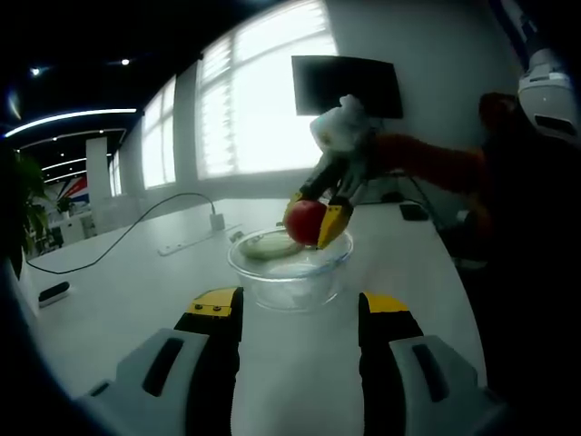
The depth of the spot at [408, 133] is 104.7 centimetres.
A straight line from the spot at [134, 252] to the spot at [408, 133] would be 150.7 centimetres long.
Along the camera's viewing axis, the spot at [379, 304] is 8.6 centimetres out.
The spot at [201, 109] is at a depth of 200.2 centimetres.
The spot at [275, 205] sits 89.8 centimetres from the camera.
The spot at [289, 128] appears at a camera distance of 152.0 centimetres.
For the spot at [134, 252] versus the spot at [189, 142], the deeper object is the spot at [189, 142].
